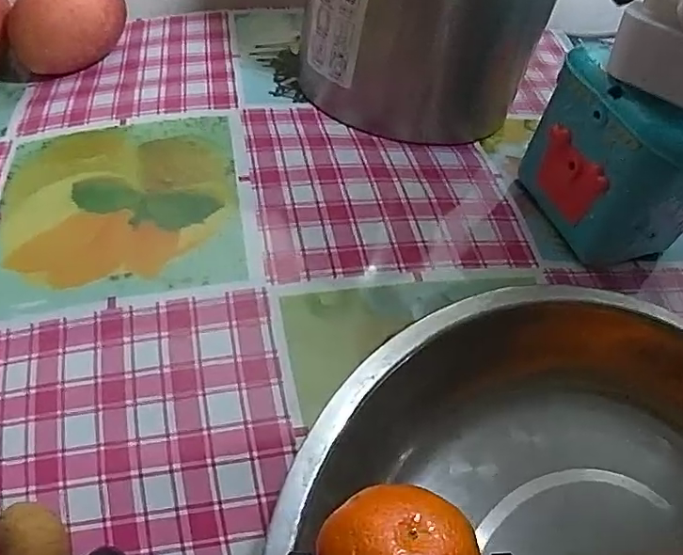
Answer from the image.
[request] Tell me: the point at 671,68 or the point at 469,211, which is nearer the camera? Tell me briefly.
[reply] Closer: the point at 671,68
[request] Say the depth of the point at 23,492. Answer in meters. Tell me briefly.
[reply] About 0.166 metres from the camera.
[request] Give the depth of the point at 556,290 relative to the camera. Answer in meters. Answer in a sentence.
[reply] I'd say 0.203 metres.
